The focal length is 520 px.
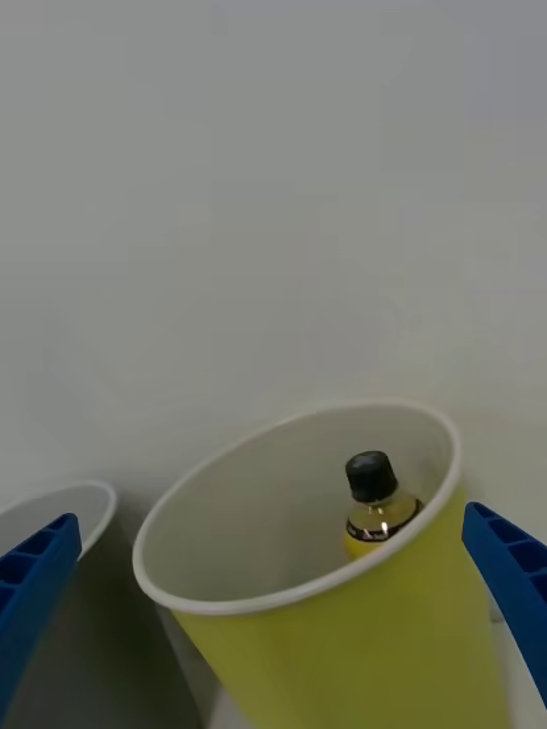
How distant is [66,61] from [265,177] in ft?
0.529

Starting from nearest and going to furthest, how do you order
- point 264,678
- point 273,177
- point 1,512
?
point 264,678, point 273,177, point 1,512

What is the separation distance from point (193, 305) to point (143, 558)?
7.20 inches

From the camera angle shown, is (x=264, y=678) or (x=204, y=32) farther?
(x=204, y=32)

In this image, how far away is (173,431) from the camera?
0.438m

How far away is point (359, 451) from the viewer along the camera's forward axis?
39.2cm

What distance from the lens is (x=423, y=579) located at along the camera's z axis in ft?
0.788

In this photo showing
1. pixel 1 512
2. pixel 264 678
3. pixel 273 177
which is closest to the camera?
pixel 264 678

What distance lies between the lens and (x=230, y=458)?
404 mm

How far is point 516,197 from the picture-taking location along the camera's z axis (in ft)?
1.038

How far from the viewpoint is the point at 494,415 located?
375 millimetres

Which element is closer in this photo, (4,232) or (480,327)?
(480,327)

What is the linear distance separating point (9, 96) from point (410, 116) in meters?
0.284

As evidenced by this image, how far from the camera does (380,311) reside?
36.2cm

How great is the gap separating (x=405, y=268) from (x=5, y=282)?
0.318 m

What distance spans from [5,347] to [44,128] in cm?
18.4

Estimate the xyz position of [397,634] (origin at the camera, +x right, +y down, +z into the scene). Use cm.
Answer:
(5.9, 12.9, 24.2)

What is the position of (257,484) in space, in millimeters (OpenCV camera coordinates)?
(-13, 95, 407)

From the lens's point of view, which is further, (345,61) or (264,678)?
(345,61)

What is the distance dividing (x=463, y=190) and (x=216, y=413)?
0.797 ft

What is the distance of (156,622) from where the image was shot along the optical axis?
0.409 meters

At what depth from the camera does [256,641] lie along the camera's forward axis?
0.781 ft

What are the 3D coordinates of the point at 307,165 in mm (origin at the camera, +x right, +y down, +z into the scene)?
(22, -128, 335)
